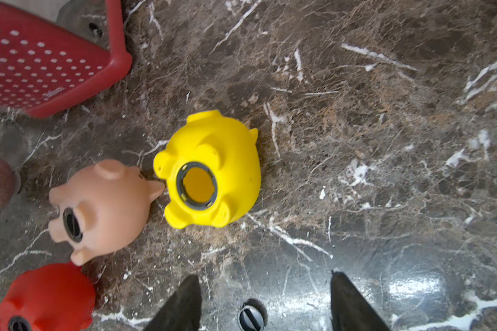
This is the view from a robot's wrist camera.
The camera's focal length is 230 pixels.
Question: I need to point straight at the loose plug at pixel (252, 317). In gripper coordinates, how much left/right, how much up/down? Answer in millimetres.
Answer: Left: 18 mm, down: 220 mm

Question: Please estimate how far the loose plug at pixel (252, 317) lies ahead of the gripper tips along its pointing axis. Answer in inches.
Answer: 4.5 in

